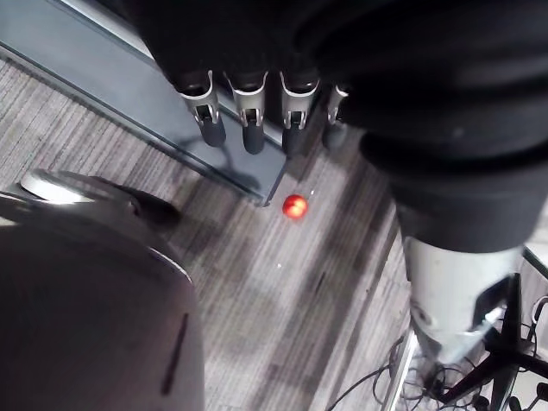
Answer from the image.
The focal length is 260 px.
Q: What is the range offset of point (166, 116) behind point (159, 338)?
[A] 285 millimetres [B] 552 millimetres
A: A
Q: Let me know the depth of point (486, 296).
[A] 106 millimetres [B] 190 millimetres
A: A
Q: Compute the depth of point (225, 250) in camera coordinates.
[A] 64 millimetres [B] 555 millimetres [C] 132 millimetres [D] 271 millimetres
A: B
